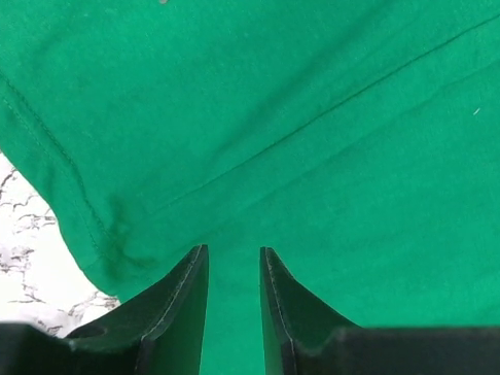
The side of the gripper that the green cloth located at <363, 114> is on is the right.
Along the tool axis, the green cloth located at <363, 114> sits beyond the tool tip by 0.06 m.
